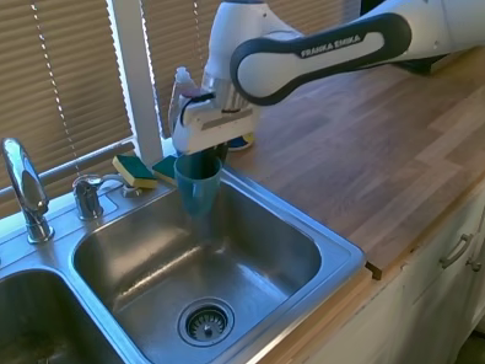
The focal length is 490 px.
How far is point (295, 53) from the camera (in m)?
0.69
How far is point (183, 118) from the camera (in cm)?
79.6
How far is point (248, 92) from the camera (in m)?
0.71
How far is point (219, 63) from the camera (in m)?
0.81
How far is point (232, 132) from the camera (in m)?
0.90
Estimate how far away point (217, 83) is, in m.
0.82
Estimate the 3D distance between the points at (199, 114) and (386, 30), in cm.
32.5
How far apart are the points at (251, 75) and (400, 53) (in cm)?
21.1
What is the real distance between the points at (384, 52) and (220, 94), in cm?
28.6
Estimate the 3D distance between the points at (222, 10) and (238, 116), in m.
0.20
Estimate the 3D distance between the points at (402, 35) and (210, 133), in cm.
36.1
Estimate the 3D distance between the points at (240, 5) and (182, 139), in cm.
23.5
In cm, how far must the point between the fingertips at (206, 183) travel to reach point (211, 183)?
1.3
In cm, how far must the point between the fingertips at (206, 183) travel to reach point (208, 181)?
1.9
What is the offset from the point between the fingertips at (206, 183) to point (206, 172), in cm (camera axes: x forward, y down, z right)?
-2.4, -2.4, 0.3
